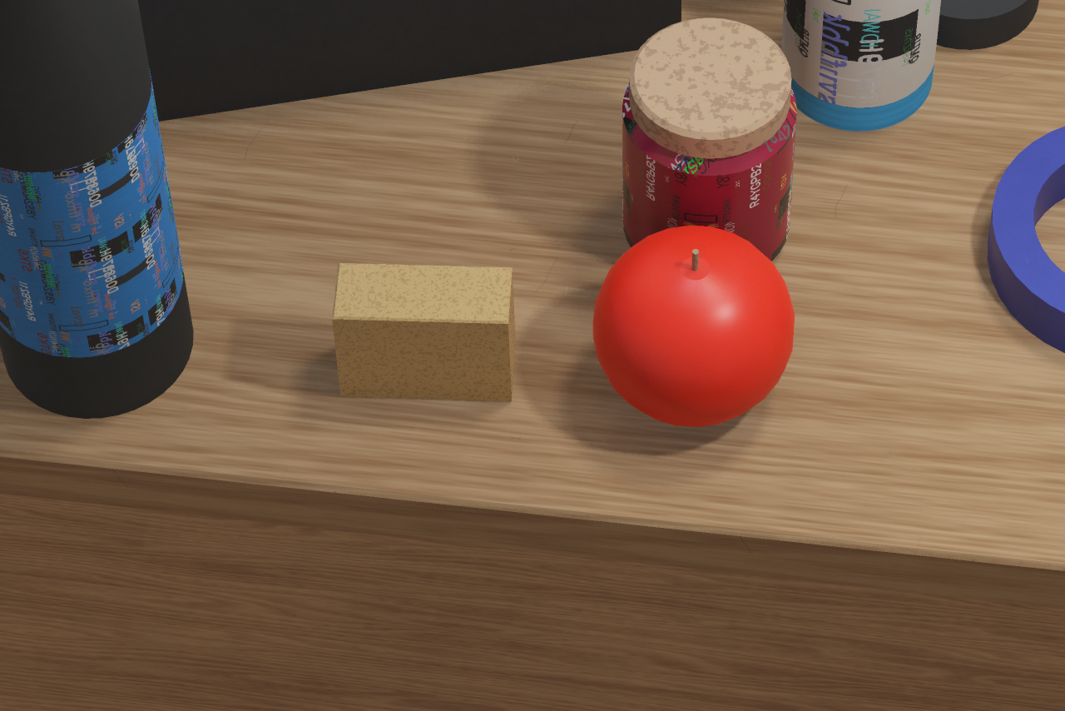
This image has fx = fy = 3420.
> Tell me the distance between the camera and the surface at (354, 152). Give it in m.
1.42 m
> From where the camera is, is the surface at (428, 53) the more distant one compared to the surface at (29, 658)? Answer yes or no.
no
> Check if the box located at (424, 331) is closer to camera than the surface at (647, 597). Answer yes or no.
yes
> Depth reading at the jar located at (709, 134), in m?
1.30 m
